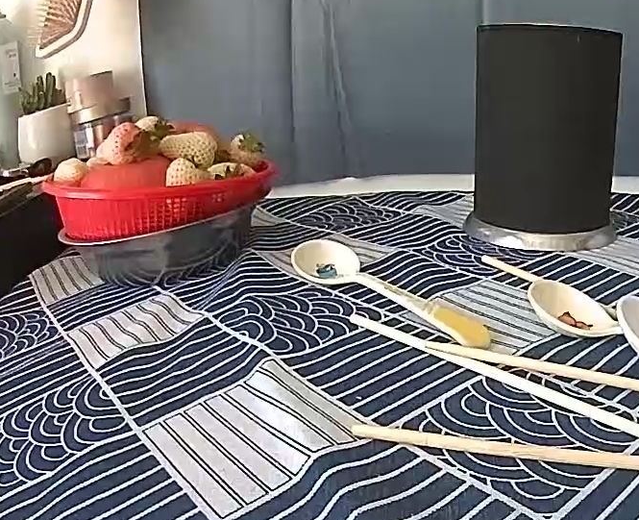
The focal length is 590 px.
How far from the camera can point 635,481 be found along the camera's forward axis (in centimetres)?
16.4

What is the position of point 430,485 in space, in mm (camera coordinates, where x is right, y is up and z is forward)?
(35, -74, 181)

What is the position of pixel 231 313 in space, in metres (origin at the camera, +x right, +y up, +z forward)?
(-0.050, -0.028, 0.332)

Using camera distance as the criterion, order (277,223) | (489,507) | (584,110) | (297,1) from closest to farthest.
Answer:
(489,507) < (584,110) < (277,223) < (297,1)

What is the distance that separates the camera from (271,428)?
0.734 feet

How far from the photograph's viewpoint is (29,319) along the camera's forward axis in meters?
0.394

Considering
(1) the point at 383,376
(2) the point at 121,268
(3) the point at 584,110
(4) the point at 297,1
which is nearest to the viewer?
(1) the point at 383,376

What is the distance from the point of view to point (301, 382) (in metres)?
0.254

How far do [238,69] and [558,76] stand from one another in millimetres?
385

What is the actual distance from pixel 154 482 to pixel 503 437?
0.131m

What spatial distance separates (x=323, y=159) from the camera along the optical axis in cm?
65.8

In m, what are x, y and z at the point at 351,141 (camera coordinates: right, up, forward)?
(0.030, 0.130, 0.646)

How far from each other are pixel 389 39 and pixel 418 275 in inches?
13.63

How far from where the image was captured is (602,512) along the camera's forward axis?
0.154 meters

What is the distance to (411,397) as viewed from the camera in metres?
0.233

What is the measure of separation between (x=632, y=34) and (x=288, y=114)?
37.8 cm

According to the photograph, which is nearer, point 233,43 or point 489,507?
point 489,507

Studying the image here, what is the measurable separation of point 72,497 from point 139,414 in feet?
0.184

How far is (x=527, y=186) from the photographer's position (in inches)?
15.47

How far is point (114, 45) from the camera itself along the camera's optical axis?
661mm

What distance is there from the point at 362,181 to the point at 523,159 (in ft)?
0.915

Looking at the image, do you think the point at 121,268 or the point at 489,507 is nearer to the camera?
the point at 489,507
